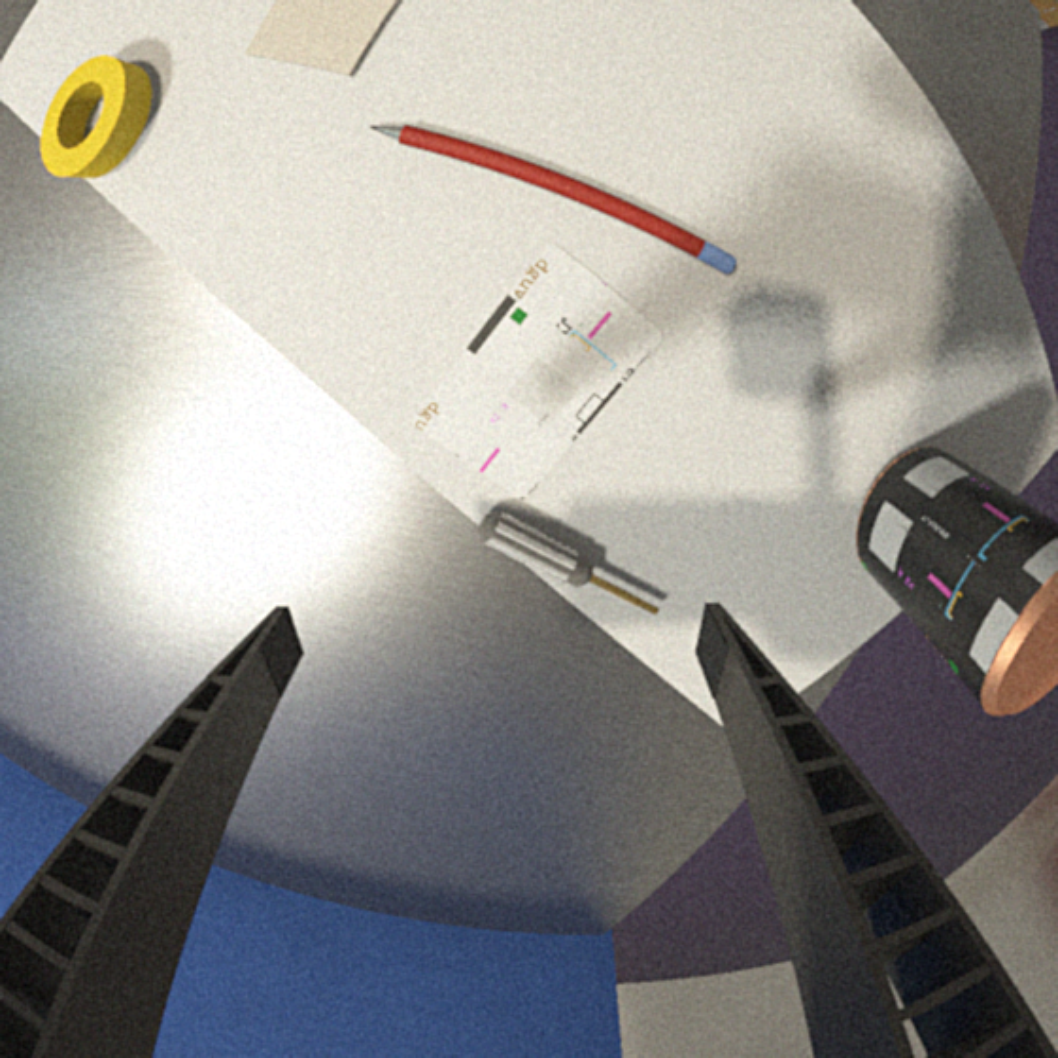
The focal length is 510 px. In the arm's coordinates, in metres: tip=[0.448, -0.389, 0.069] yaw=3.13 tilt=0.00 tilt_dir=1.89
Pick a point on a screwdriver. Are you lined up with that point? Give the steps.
Screwdriver: pixel (546, 556)
Going straight down, the gripper lands at: (507, 479)
Offset right in the picture ≈ 0.015 m
Offset up in the picture ≈ -0.028 m
Picture right, in the arm's axes = (cos(yaw), sin(yaw)) = (cos(3.13), sin(3.13)) = (-1.000, 0.012)
Picture up, in the arm's axes = (-sin(yaw), cos(yaw)) = (-0.012, -1.000)
Move = offset right × picture right + offset up × picture up = 0.015 × (-1.000, 0.012) + (-0.028) × (-0.012, -1.000) = (-0.015, 0.028) m
New position = tip + move = (0.448, -0.389) + (-0.015, 0.028) = (0.433, -0.361) m
Length of the move = √((-0.015)² + 0.028²) = 0.032 m
Lined up (within 0.02 m)? 0.032 ≥ 0.02, so no
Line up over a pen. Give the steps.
Pen: pixel (562, 189)
Going straight down, the gripper lands at: (507, 479)
Offset right in the picture ≈ 0.021 m
Offset up in the picture ≈ 0.109 m
Picture right, in the arm's axes = (cos(yaw), sin(yaw)) = (cos(3.13), sin(3.13)) = (-1.000, 0.012)
Picture up, in the arm's axes = (-sin(yaw), cos(yaw)) = (-0.012, -1.000)
Move = offset right × picture right + offset up × picture up = 0.021 × (-1.000, 0.012) + 0.109 × (-0.012, -1.000) = (-0.022, -0.109) m
New position = tip + move = (0.448, -0.389) + (-0.022, -0.109) = (0.426, -0.498) m
Length of the move = √((-0.022)² + (-0.109)²) = 0.111 m
Lined up before moving (within 0.02 m)? 0.111 ≥ 0.02, so no
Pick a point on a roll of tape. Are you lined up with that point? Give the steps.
Roll of tape: pixel (114, 136)
Going straight down, the gripper lands at: (507, 479)
Offset right in the picture ≈ -0.157 m
Offset up in the picture ≈ 0.167 m
Picture right, in the arm's axes = (cos(yaw), sin(yaw)) = (cos(3.13), sin(3.13)) = (-1.000, 0.012)
Picture up, in the arm's axes = (-sin(yaw), cos(yaw)) = (-0.012, -1.000)
Move = offset right × picture right + offset up × picture up = -0.157 × (-1.000, 0.012) + 0.167 × (-0.012, -1.000) = (0.155, -0.169) m
New position = tip + move = (0.448, -0.389) + (0.155, -0.169) = (0.603, -0.558) m
Length of the move = √(0.155² + (-0.169)²) = 0.229 m
Lined up (within 0.02 m)? 0.229 ≥ 0.02, so no
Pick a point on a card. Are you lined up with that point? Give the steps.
Card: pixel (537, 373)
Going straight down, the gripper lands at: (507, 479)
Offset right in the picture ≈ 0.013 m
Offset up in the picture ≈ 0.043 m
Picture right, in the arm's axes = (cos(yaw), sin(yaw)) = (cos(3.13), sin(3.13)) = (-1.000, 0.012)
Picture up, in the arm's axes = (-sin(yaw), cos(yaw)) = (-0.012, -1.000)
Move = offset right × picture right + offset up × picture up = 0.013 × (-1.000, 0.012) + 0.043 × (-0.012, -1.000) = (-0.014, -0.043) m
New position = tip + move = (0.448, -0.389) + (-0.014, -0.043) = (0.434, -0.432) m
Length of the move = √((-0.014)² + (-0.043)²) = 0.045 m
Lined up (within 0.02 m)? 0.045 ≥ 0.02, so no
